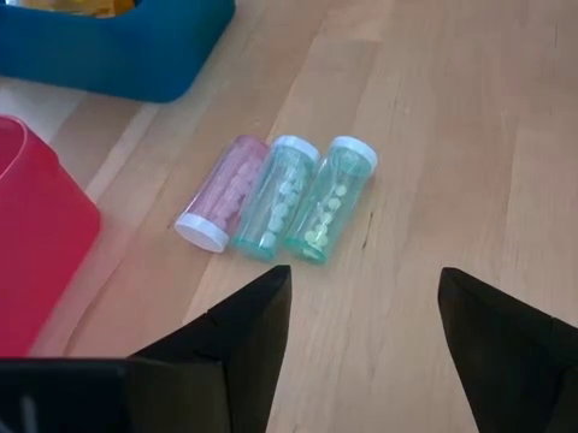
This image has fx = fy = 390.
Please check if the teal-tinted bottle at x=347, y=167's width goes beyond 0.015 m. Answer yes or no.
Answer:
yes
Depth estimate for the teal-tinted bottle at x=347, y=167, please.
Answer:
0.200 m
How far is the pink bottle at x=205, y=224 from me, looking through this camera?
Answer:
0.188 m
